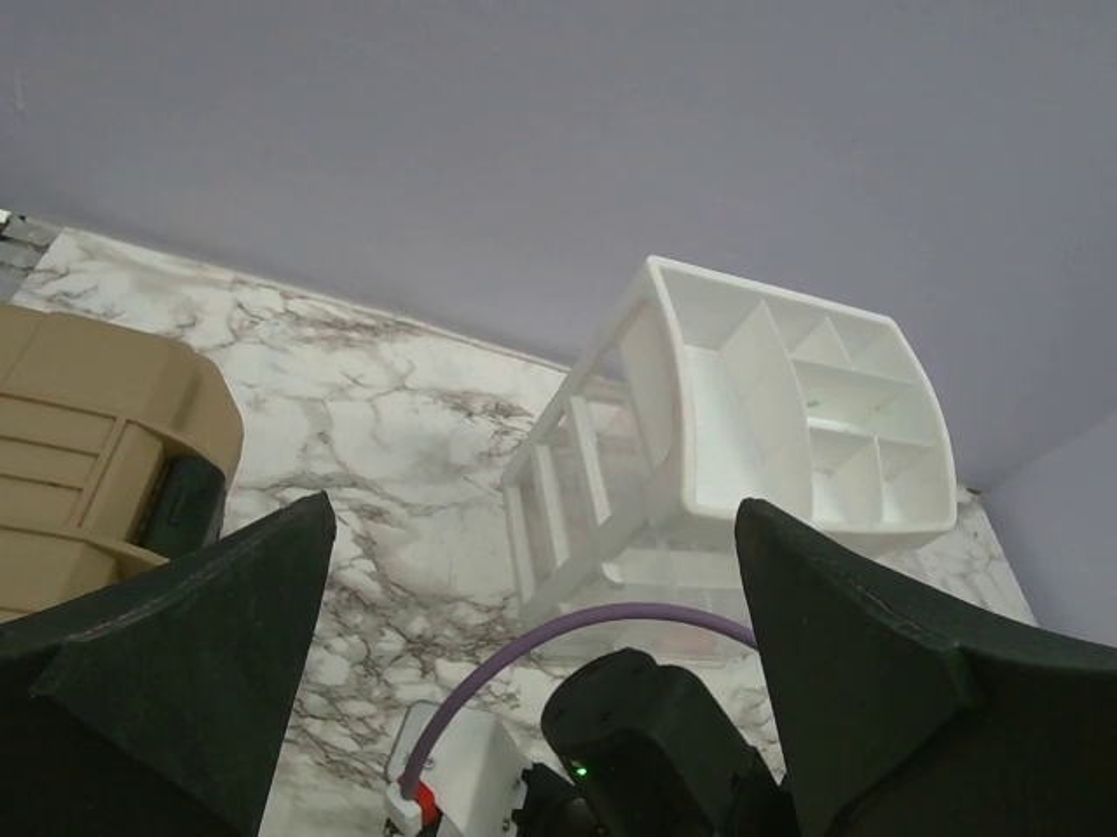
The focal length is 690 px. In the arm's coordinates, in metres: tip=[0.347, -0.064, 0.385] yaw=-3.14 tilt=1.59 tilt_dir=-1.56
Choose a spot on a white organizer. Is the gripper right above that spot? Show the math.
White organizer: at (723, 391)
Where the gripper would land: (297, 834)
Error right in the image ≈ 0.199 m
Error up in the image ≈ 0.256 m
Image right, in the arm's axes = (cos(yaw), sin(yaw)) = (cos(-3.14), sin(-3.14)) = (-1.000, -0.002)
Image up, in the arm's axes = (-sin(yaw), cos(yaw)) = (0.002, -1.000)
Move = error right × image right + error up × image up = 0.199 × (-1.000, -0.002) + 0.256 × (0.002, -1.000) = (-0.198, -0.256) m
Goal = tip + move = (0.347, -0.064) + (-0.198, -0.256) = (0.149, -0.320) m
Length of the move = √((-0.198)² + (-0.256)²) = 0.324 m
Lined up (within 0.02 m)? 0.324 ≥ 0.02, so no
